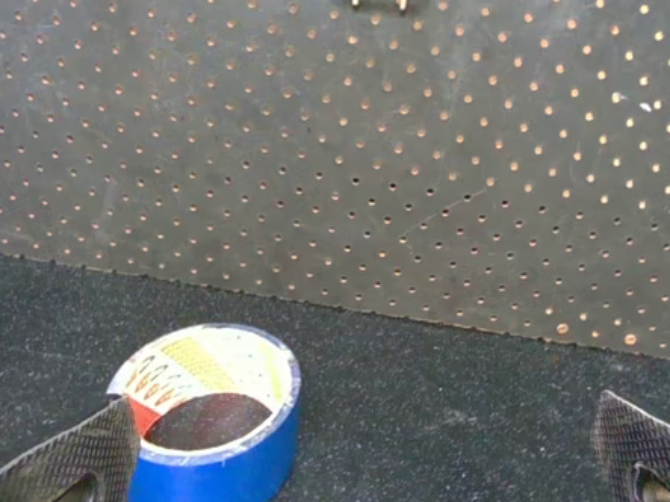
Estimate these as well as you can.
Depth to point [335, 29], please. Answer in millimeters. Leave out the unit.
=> 302
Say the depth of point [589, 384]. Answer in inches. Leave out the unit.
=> 13.0
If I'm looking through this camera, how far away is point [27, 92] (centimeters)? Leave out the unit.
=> 35.3
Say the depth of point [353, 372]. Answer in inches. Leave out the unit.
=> 12.9
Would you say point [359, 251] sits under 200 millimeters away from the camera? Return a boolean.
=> False
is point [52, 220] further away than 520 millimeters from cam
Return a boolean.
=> False
